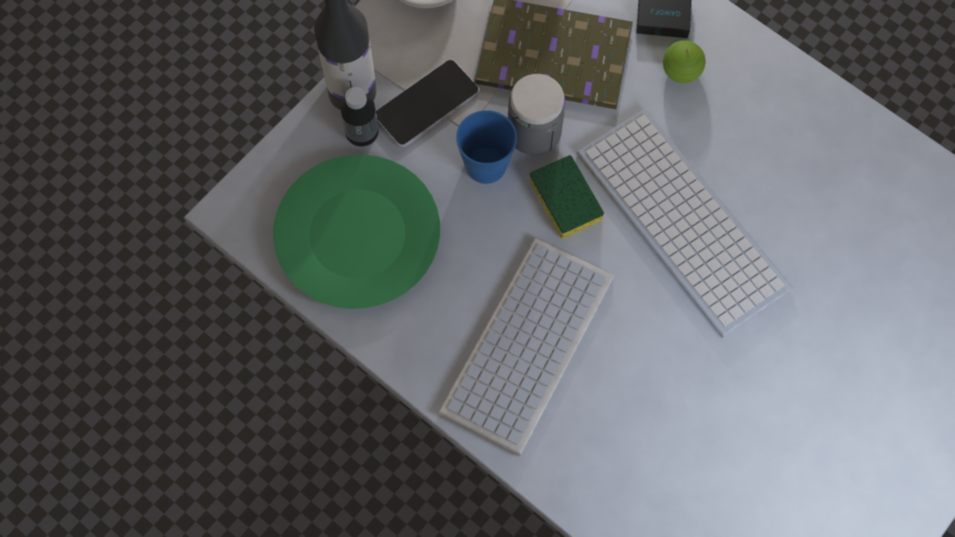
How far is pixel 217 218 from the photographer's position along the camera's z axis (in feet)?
6.340

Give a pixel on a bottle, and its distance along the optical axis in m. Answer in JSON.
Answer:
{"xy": [359, 117], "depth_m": 1.897}

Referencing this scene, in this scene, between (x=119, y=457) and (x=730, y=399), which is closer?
(x=730, y=399)

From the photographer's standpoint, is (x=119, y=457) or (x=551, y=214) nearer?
(x=551, y=214)

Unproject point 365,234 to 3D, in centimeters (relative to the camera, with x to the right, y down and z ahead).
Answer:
(-16.6, -5.1, 191.9)

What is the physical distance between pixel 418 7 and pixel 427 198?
1.047 feet

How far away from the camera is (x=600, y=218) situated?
1.918m

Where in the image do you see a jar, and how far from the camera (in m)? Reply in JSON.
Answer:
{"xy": [536, 113], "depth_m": 1.869}

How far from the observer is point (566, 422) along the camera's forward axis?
1.821 metres

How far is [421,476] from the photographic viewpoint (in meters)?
2.475

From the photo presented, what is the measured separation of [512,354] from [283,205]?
41.0 cm

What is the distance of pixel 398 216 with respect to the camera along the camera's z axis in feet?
6.331

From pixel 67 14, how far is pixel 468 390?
1.537 metres

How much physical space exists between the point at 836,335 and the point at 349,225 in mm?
732

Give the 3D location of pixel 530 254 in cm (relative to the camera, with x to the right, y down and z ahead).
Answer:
(7.8, -2.0, 189.8)

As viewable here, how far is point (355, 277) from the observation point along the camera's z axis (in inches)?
74.60

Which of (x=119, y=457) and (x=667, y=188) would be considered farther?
(x=119, y=457)

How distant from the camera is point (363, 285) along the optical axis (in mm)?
1886

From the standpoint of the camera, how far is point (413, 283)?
6.161 ft
